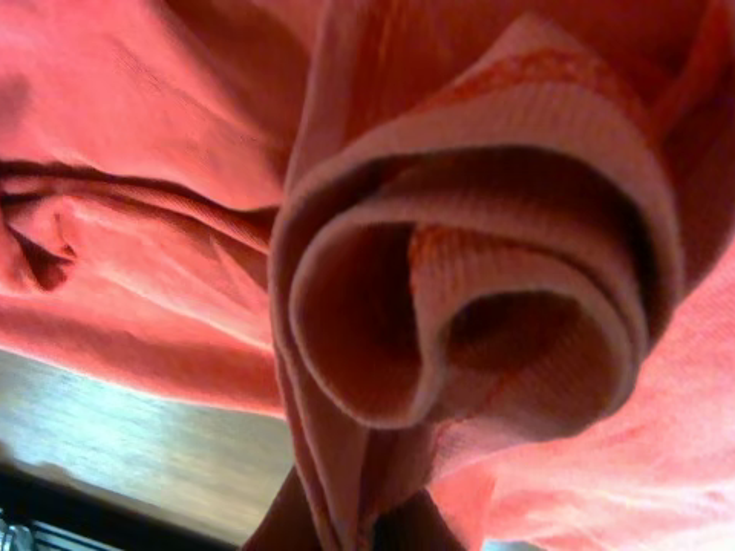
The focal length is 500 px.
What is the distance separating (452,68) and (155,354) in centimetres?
15.1

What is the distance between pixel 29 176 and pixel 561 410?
0.16m

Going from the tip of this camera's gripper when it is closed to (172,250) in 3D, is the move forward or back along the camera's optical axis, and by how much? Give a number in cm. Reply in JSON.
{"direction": "forward", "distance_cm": 5.5}

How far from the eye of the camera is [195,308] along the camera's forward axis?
16.3 centimetres

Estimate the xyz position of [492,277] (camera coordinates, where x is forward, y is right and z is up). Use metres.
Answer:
(0.066, 0.016, 0.000)

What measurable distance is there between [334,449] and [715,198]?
8.7cm

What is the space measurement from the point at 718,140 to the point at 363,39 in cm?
7.2

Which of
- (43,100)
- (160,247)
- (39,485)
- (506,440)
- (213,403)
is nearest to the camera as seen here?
(506,440)

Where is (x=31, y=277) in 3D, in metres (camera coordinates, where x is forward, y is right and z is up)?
(0.160, -0.111, -0.001)

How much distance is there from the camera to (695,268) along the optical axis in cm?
10.5

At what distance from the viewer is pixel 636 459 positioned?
162 mm

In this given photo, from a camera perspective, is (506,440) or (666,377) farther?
(666,377)

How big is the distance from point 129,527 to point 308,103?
303 millimetres

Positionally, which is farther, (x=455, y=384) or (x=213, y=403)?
(x=213, y=403)

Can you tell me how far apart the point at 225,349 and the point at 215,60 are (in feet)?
0.35

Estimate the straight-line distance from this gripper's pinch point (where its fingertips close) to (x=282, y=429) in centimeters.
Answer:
13.6

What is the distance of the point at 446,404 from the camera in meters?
0.08

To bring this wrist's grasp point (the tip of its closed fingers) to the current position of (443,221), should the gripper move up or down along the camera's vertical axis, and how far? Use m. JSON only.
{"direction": "up", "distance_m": 0.042}

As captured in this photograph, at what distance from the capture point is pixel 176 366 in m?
0.19

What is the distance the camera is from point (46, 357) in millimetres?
198

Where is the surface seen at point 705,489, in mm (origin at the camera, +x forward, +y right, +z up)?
(170, 114, -72)

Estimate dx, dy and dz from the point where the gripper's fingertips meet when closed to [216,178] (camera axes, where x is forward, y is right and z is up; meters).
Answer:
(0.038, -0.038, 0.061)

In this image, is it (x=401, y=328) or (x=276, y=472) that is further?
(x=276, y=472)

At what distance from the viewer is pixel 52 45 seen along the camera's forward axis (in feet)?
0.39

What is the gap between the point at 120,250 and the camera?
0.507ft

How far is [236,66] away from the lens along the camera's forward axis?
0.373 feet

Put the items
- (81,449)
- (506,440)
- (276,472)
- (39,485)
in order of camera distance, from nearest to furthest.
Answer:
(506,440) → (276,472) → (81,449) → (39,485)
